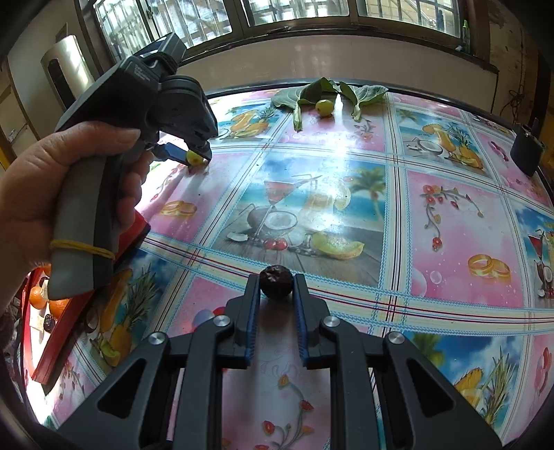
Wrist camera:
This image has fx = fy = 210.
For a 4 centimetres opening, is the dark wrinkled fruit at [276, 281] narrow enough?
yes
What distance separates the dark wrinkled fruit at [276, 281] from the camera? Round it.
11 centimetres
